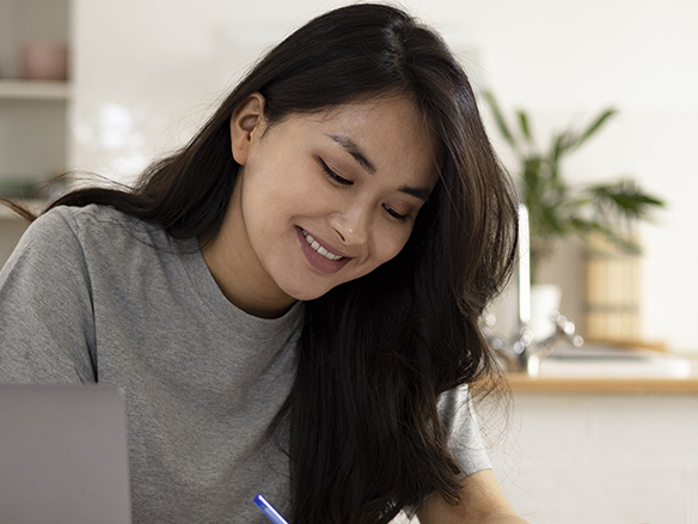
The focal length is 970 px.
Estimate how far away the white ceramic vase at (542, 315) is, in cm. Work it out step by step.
Opposite edges: (545, 284), (543, 339)
Physical span ≈ 16.3 cm
Apparent span = √((545 − 543)² + (339 − 284)²) = 55 px
Distance from the camera = focal length × physical span / apparent span = 970 × 16.3 / 55 = 287.5 cm
